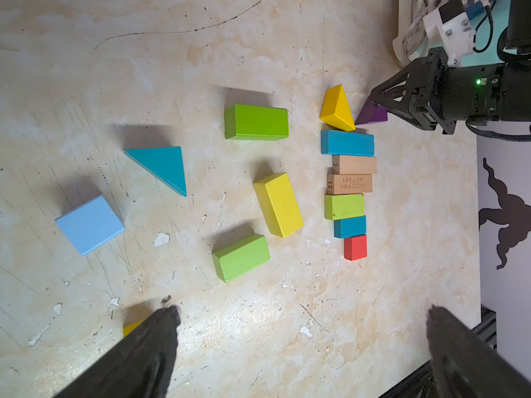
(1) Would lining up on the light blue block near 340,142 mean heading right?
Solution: Yep
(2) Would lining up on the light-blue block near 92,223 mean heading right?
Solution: Nope
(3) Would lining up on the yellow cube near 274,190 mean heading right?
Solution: Nope
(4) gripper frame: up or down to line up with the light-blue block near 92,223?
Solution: Down
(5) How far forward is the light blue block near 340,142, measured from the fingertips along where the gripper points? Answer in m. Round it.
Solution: Around 0.27 m
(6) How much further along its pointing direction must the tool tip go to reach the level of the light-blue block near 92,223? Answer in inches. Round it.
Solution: Around 4 in
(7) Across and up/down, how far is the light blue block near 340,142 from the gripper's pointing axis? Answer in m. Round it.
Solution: Right by 0.06 m, down by 0.04 m
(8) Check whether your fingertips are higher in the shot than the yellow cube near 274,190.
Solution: Nope
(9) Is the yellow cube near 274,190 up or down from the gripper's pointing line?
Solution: Down
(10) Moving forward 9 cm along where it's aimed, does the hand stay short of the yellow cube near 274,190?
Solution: Yep
